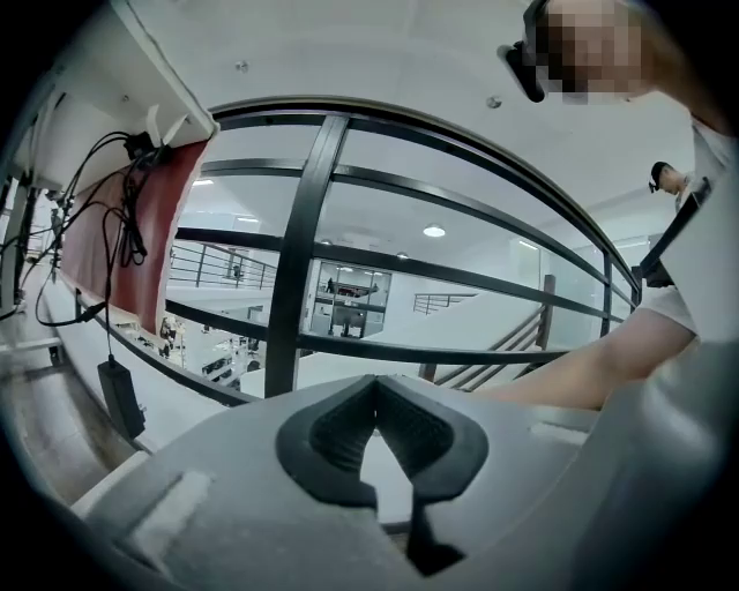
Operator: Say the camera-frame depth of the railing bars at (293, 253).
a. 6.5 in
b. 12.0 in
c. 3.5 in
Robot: b. 12.0 in
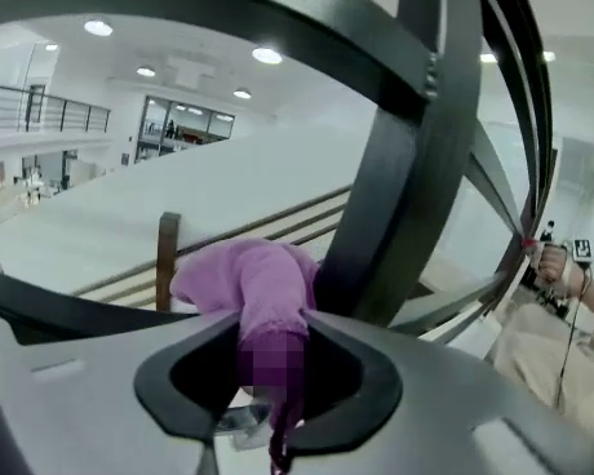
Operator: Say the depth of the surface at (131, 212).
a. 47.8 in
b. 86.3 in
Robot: a. 47.8 in
